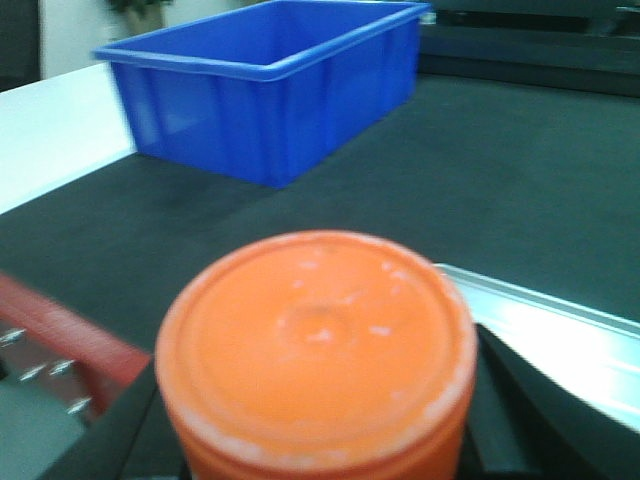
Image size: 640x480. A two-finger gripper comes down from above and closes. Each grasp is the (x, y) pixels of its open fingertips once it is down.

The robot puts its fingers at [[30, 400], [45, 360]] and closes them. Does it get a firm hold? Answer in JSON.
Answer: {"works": true}

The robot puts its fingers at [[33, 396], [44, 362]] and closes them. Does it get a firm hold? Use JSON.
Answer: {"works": true}

